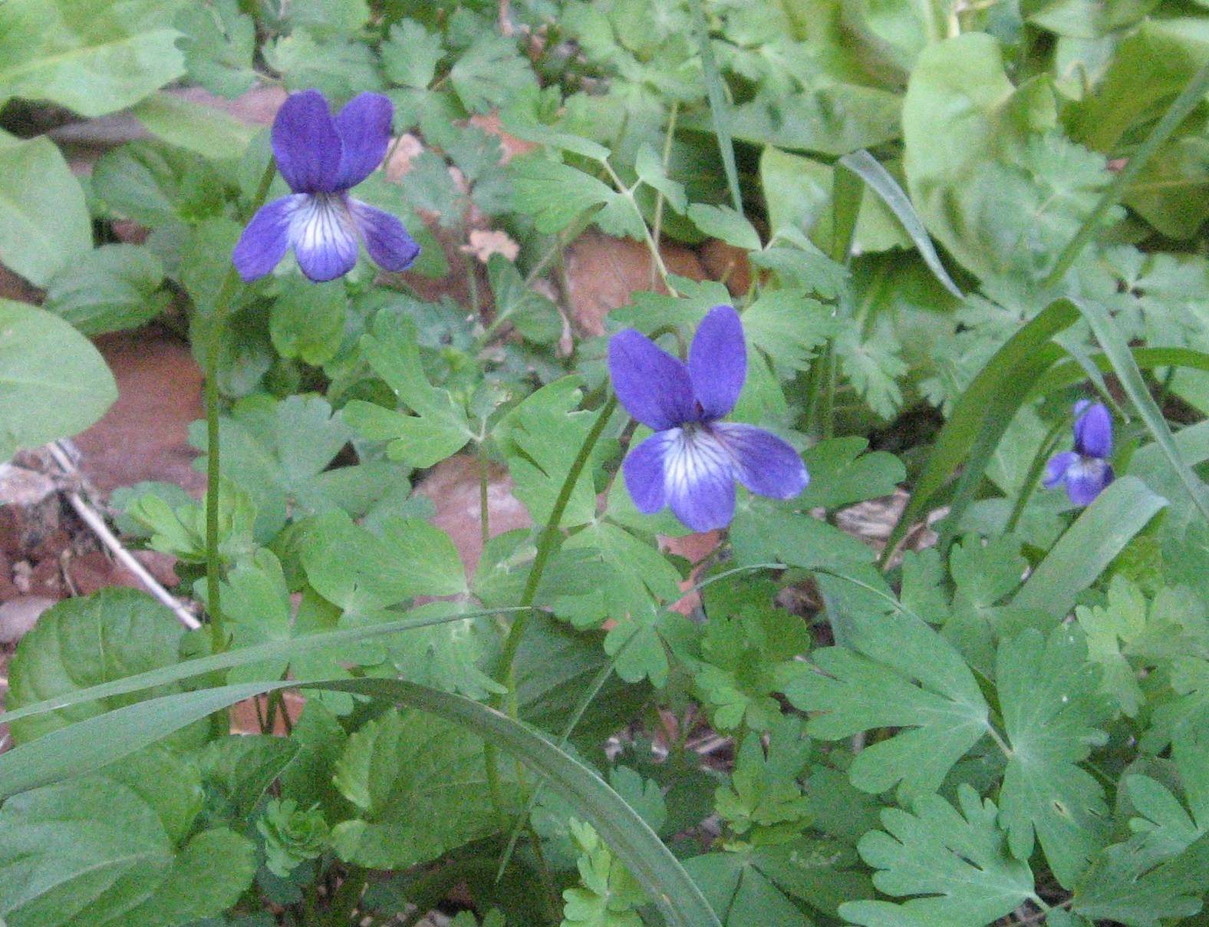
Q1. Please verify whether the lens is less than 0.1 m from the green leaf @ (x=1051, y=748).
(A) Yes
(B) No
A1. B

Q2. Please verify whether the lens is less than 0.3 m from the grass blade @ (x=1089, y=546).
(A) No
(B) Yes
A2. B

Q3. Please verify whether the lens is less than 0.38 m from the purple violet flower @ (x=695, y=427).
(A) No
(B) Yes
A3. B

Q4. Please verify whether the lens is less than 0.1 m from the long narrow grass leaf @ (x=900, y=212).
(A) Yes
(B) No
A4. B

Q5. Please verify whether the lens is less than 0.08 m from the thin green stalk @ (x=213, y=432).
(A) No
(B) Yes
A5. A

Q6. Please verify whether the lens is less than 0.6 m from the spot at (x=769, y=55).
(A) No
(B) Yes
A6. B

